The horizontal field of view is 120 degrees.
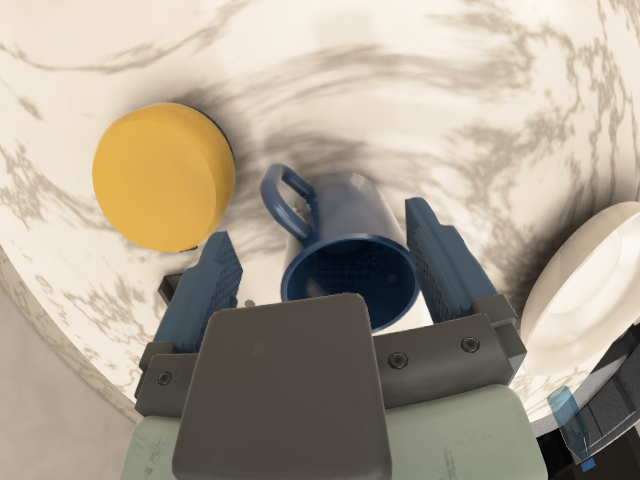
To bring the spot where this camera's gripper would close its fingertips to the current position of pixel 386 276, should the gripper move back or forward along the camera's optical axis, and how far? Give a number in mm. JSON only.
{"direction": "forward", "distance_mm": 62}

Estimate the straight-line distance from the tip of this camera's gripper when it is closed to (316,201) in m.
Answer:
0.045

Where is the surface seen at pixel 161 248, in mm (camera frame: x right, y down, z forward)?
(-115, 6, 203)

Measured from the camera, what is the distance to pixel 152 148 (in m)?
0.162

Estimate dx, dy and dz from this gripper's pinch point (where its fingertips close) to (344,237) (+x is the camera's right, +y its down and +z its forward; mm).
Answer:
(13, 0, -5)

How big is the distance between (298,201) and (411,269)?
9.7cm

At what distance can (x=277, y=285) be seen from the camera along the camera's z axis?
0.298 metres

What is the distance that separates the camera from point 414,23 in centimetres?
17.0

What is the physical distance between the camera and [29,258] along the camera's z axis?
0.275 meters

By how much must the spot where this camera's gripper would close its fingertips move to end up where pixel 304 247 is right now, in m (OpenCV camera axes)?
(-0.007, 0.006, 0.001)

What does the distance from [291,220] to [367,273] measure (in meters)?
0.101

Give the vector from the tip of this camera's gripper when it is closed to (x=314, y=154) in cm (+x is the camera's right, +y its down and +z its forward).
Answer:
(-0.3, -6.3, 6.7)

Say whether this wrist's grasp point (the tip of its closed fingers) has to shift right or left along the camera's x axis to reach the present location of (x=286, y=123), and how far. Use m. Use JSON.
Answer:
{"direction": "left", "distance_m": 0.024}

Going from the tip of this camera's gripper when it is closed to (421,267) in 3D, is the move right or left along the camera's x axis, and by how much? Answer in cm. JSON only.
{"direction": "right", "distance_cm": 4.6}

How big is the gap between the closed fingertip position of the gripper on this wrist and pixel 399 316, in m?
0.079

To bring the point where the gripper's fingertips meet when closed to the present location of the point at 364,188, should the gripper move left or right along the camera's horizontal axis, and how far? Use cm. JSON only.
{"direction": "right", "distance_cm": 3.2}

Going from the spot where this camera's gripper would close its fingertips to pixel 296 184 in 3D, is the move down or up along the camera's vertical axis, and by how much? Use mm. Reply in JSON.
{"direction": "up", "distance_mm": 37}

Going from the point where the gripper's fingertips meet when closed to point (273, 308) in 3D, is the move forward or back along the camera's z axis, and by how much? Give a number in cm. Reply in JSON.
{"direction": "back", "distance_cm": 10.3}

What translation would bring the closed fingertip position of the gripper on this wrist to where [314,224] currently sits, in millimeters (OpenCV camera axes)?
(-2, -7, 14)

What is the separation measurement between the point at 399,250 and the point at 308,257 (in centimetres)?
10.3
